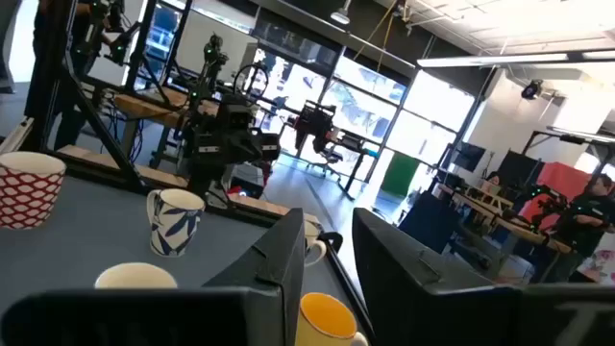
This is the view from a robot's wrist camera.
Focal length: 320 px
Input: Give the along-axis distance from the fingertip plane to the yellow mug at (330, 313).
Output: 0.262 meters
Input: Relative to the claw's center line in the wrist camera, how far up or down is the yellow mug at (330, 313)?
Output: down: 0.299 meters
